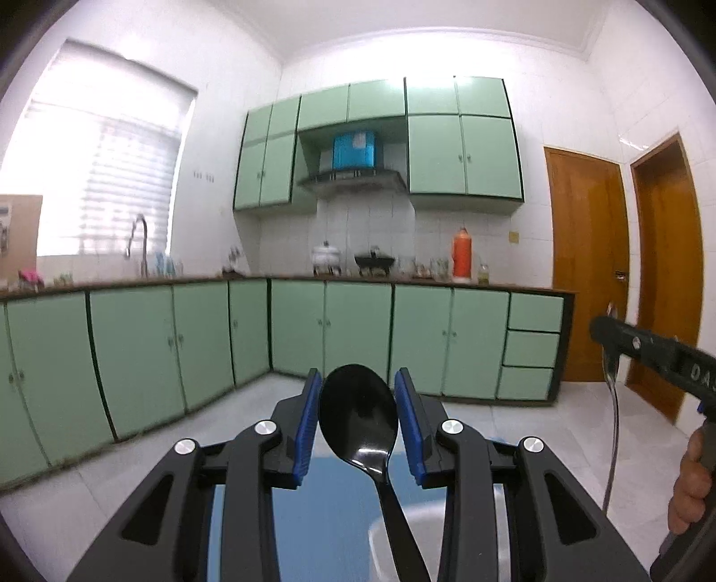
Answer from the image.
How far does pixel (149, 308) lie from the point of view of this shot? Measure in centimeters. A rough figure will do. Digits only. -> 103
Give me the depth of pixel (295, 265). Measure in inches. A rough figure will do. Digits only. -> 98
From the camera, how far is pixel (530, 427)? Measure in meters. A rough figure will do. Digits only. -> 1.24
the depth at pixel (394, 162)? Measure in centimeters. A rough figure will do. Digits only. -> 212
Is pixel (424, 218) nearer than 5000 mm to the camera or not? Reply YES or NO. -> YES.
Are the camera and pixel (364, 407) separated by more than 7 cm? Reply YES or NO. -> YES.
